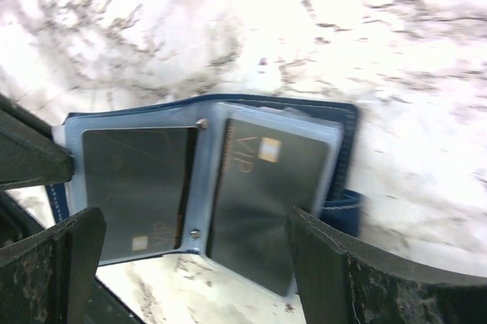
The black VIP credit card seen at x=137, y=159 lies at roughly 152 millimeters from the camera.
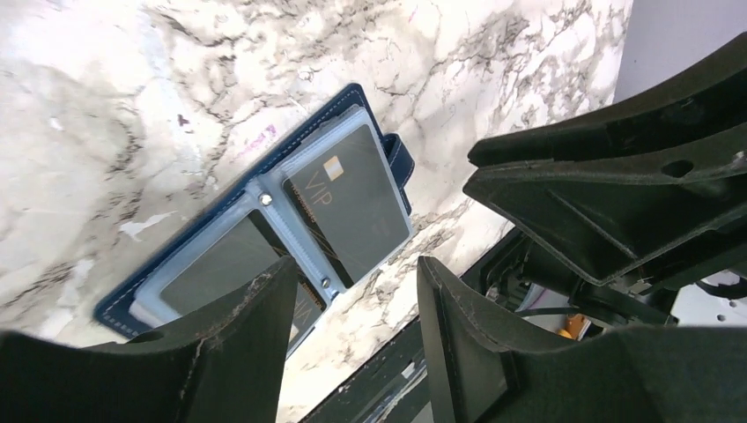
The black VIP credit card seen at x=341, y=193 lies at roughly 199 millimeters from the camera.
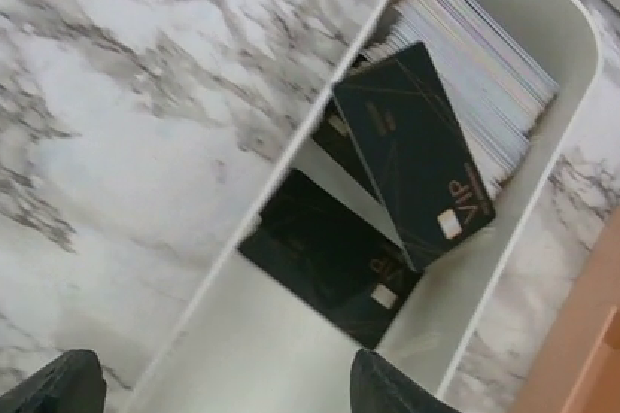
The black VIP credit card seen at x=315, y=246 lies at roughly 322 millimeters from the camera.
